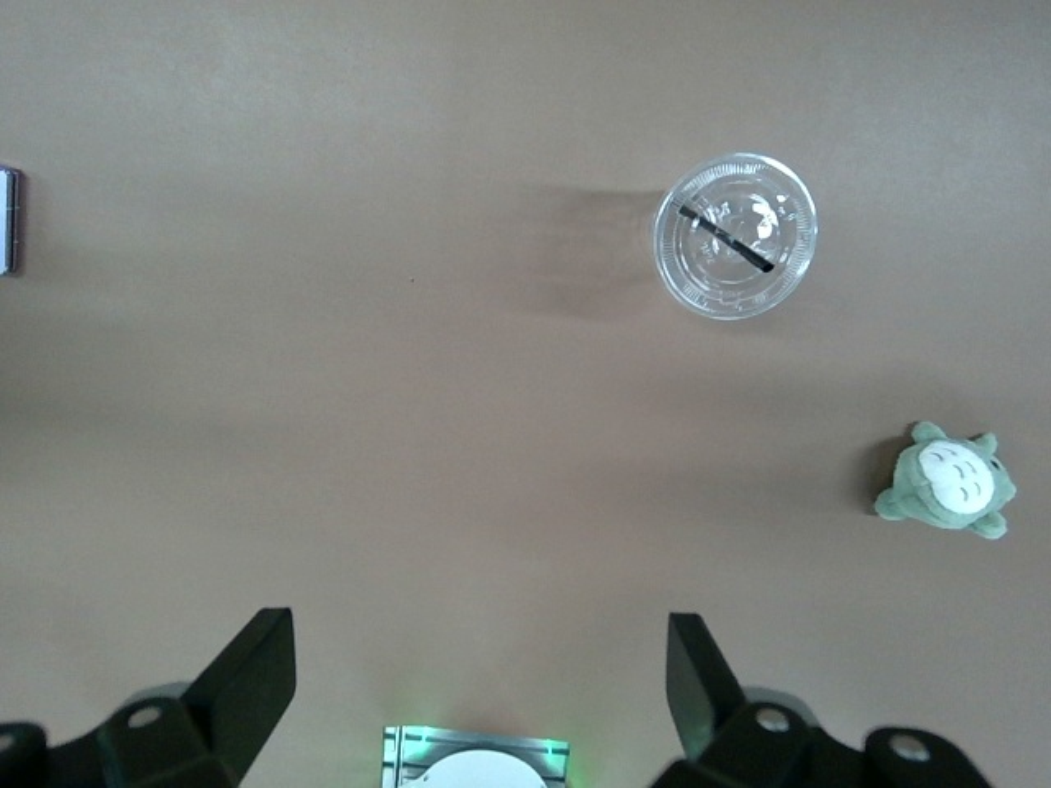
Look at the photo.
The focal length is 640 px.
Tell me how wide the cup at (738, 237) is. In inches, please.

I'd estimate 3.9 in.

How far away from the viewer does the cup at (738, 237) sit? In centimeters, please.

That's 38.4 cm.

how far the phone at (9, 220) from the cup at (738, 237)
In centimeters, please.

That's roughly 55.8 cm.

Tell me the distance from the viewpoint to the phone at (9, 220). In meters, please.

Approximately 0.504 m.

